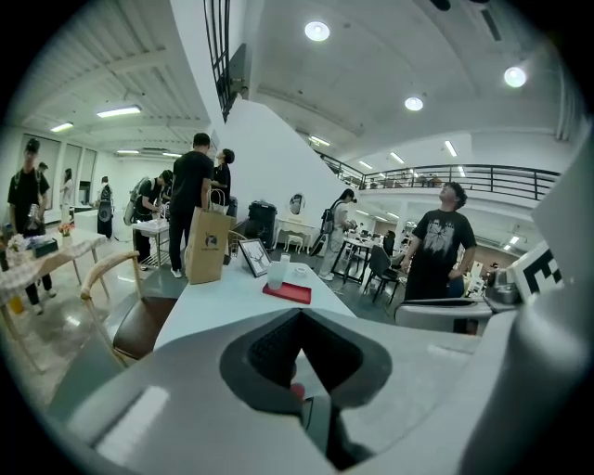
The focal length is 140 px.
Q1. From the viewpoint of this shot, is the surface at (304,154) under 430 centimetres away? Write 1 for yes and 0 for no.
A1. 1

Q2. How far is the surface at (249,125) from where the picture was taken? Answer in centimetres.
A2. 270.5

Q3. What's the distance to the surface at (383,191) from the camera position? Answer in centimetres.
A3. 431.6

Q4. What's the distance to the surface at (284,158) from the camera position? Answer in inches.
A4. 124.4

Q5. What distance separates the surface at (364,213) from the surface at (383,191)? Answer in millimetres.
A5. 1161

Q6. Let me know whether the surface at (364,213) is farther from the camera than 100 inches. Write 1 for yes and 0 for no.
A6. 1

